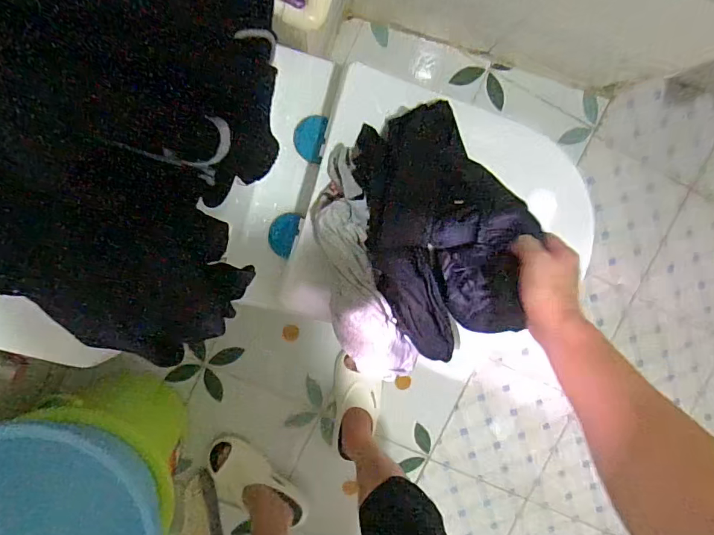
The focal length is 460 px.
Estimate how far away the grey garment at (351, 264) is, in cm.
58.7
